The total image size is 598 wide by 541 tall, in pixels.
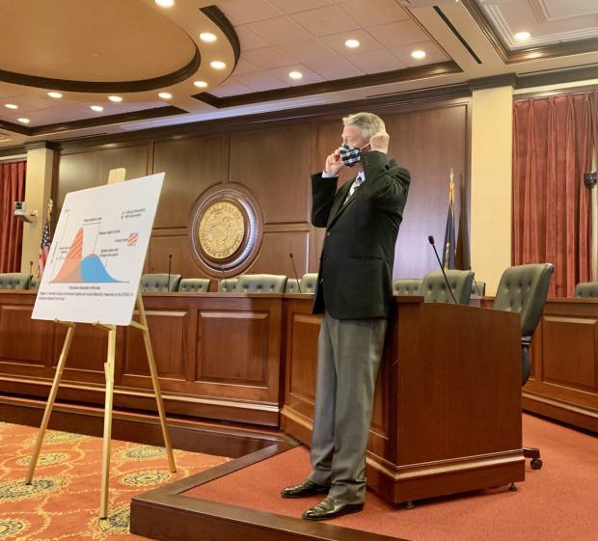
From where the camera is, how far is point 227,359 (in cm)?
351

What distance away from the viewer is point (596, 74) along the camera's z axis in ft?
19.5

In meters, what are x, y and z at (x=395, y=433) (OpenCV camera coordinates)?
(0.33, 0.56, 2.06)

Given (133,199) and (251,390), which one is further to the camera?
(251,390)

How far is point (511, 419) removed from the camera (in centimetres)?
237

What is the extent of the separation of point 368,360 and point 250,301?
1498 millimetres

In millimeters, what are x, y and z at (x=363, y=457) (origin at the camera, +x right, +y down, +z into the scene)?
(213, 620, 2000)

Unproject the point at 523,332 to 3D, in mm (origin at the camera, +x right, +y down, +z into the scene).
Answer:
(987, 272, 2656)

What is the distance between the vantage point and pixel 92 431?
3.61 metres

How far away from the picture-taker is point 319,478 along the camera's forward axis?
7.04 feet

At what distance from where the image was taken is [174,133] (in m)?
8.37

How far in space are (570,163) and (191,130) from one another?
4.80 m

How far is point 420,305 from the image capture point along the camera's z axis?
7.00ft

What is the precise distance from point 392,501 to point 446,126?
537 cm

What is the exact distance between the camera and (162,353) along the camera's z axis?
3.76m

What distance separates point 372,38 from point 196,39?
1649 mm

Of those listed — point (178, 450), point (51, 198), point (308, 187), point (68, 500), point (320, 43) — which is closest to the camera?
point (68, 500)

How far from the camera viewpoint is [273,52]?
6.11 m

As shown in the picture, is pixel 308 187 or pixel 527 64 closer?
pixel 527 64

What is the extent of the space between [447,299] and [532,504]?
1.56 meters

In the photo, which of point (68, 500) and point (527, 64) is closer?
point (68, 500)

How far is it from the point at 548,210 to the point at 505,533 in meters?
4.81

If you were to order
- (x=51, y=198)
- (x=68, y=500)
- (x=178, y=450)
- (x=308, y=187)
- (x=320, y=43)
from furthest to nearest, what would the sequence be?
(x=51, y=198), (x=308, y=187), (x=320, y=43), (x=178, y=450), (x=68, y=500)
